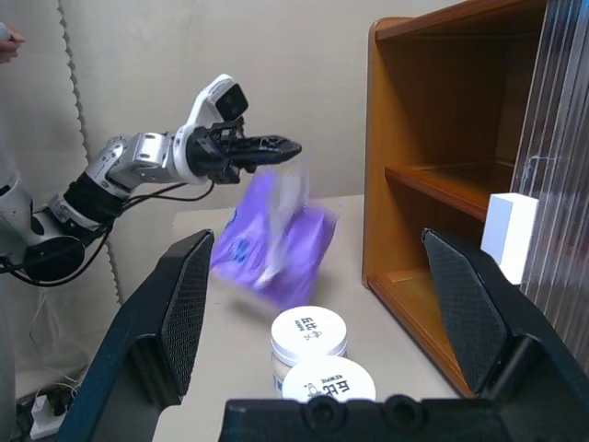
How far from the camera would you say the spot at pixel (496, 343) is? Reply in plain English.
I'd estimate 7.0 centimeters.
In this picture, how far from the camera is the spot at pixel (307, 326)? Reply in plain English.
The depth is 26.1 centimeters.
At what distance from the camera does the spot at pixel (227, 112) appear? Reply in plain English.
The spot at pixel (227, 112) sits about 42.4 centimeters away.
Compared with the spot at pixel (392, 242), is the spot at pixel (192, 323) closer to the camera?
yes
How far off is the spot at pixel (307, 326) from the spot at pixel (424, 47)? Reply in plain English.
Approximately 29.4 centimeters.
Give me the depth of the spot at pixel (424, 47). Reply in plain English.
Its depth is about 36.0 centimeters.
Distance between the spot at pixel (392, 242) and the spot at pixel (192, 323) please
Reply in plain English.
That's roughly 36.8 centimeters.
